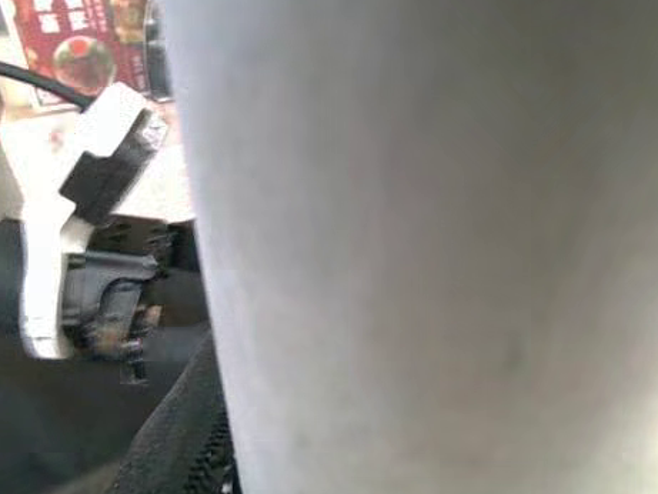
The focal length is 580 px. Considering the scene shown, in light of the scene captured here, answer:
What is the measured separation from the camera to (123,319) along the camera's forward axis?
245mm

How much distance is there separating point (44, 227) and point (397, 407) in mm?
212

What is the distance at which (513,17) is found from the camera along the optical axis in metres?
0.036

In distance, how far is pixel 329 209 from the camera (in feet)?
0.148

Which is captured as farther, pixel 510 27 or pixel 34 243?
pixel 34 243

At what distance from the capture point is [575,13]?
0.118 feet

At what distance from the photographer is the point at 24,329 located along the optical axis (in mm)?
240

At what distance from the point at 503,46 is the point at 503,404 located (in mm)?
30

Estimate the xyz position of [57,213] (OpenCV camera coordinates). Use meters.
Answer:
(-0.105, -0.013, 0.225)

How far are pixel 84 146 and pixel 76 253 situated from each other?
0.159 ft

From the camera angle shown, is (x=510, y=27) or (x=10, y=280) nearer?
(x=510, y=27)

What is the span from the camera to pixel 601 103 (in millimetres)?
38

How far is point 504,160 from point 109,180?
205 mm

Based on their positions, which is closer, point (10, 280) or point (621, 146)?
point (621, 146)

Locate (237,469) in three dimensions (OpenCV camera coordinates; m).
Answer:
(-0.010, 0.025, 0.065)

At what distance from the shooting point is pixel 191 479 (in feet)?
0.207

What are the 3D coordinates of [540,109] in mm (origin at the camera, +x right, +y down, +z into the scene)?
(14, -9, 38)

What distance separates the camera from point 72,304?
0.241m

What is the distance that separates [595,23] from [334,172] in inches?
0.80

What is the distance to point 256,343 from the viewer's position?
56 millimetres

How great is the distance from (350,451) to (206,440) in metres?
0.020
